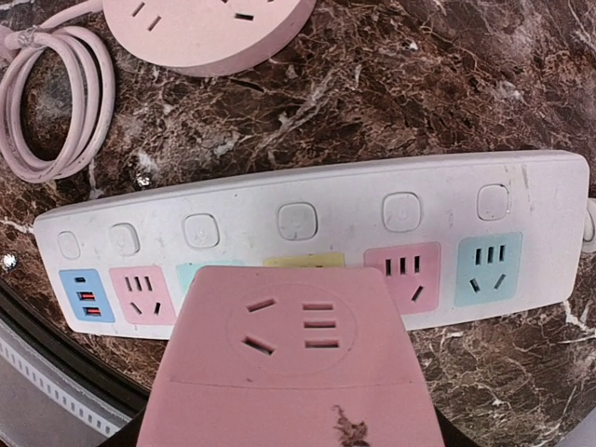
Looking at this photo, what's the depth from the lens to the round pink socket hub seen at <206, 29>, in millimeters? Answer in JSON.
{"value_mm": 109}
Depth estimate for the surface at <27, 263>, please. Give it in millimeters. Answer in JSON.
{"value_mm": 193}
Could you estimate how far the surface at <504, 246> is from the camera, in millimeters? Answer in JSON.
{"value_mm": 120}
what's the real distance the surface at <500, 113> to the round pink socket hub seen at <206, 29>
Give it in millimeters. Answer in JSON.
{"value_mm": 143}
